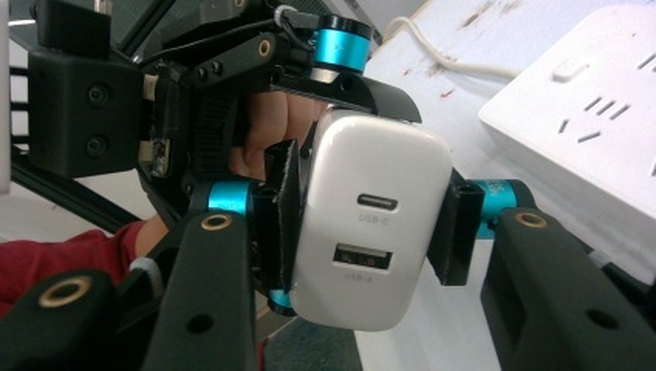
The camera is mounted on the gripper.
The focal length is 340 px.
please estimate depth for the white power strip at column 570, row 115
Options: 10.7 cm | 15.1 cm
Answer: 15.1 cm
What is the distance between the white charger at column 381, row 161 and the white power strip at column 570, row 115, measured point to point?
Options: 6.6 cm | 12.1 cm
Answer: 12.1 cm
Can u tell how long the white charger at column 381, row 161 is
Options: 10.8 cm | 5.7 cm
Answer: 5.7 cm
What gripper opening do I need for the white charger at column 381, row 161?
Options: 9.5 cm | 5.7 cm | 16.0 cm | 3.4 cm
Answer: 3.4 cm
